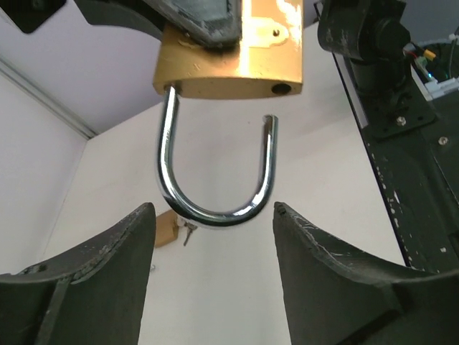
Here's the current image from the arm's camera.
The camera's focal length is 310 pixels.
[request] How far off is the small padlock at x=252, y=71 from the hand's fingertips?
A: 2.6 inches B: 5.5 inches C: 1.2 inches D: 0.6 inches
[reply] A
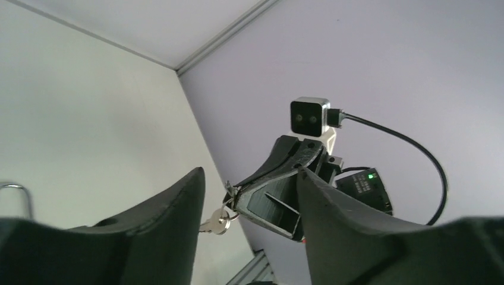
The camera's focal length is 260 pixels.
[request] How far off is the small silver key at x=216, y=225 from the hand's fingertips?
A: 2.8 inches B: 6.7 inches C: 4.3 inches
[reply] A
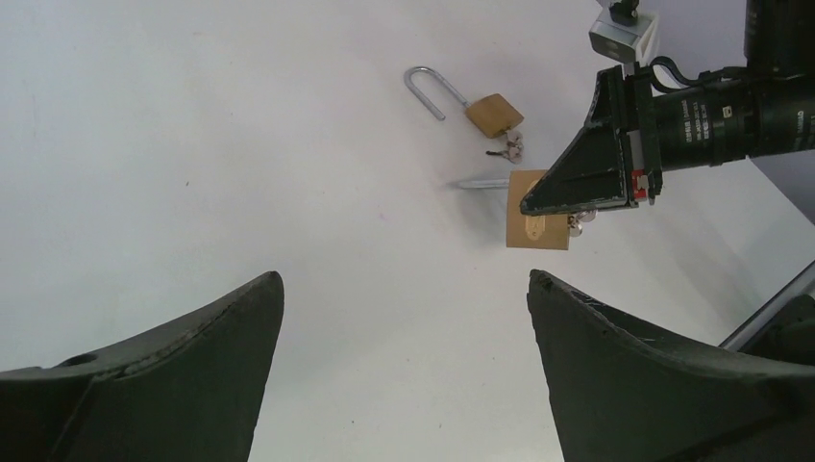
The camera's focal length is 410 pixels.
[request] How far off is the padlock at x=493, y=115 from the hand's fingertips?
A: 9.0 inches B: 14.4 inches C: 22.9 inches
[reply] B
